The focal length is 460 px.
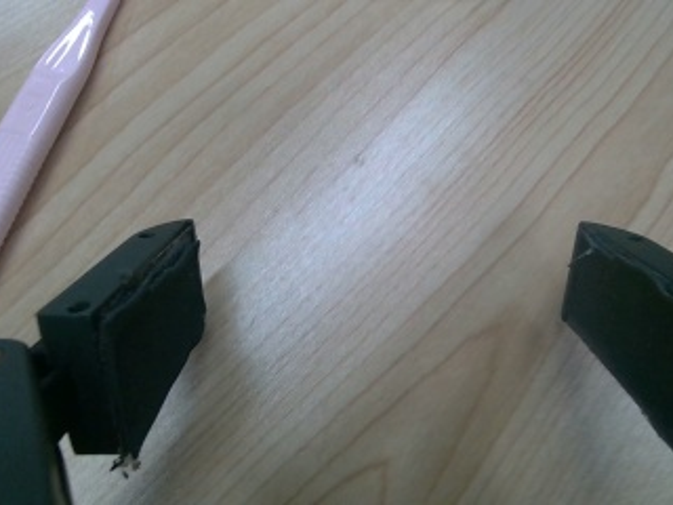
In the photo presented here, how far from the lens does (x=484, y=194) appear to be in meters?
0.12

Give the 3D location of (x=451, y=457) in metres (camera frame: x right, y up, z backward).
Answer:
(0.025, -0.045, -0.098)

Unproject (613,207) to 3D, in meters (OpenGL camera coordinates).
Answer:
(0.074, 0.012, -0.118)

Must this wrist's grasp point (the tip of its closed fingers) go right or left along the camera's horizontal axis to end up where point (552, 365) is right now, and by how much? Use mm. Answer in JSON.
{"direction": "right", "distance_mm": 36}

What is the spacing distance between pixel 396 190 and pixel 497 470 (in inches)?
2.76

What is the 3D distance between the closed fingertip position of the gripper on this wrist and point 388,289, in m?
0.007

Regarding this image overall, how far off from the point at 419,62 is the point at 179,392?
0.361 feet

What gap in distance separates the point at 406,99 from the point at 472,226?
0.136 ft

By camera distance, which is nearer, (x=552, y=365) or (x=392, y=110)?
(x=552, y=365)

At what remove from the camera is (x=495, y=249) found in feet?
0.38

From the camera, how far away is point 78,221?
116 millimetres

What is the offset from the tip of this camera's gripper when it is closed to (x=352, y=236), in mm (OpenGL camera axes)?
(-11, 6, -4)

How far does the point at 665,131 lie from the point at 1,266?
179mm

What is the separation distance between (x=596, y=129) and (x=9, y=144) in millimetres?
157

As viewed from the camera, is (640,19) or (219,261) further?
(640,19)

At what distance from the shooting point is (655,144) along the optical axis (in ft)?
0.41

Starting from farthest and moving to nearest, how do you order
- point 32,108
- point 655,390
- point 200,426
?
point 32,108, point 200,426, point 655,390

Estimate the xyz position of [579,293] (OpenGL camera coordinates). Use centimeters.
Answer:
(4.9, -0.8, -8.9)

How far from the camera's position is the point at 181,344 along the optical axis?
88 millimetres

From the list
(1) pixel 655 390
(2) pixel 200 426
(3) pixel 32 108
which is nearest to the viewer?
(1) pixel 655 390

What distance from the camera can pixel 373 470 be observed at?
3.83 inches

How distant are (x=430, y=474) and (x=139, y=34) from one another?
5.56 inches

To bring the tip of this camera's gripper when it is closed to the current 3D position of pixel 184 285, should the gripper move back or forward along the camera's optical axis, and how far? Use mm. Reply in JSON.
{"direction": "back", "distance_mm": 24}

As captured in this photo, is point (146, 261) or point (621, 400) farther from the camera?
point (621, 400)

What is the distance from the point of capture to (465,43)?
136mm

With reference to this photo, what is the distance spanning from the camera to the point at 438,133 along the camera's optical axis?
0.12m

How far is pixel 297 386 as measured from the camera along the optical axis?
0.10 meters
